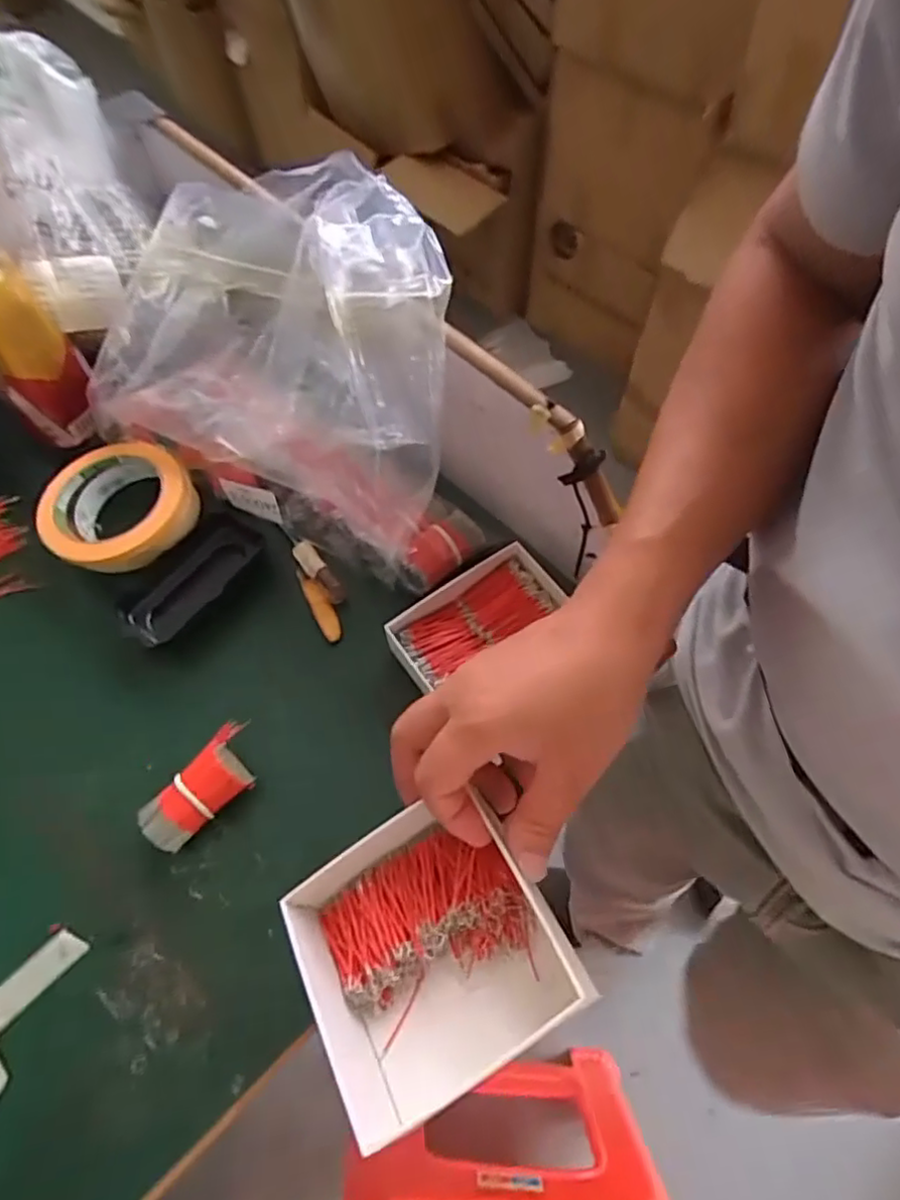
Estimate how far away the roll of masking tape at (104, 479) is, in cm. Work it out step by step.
Edge pixels: (35, 508), (201, 508)
Actual span ≈ 12.1 cm
Span in pixels = 201 - 35 = 166 px
Focal length ≈ 640 px
Depth = focal length * actual span / span in pixels = 640 * 12.1 / 166 = 46.7 cm
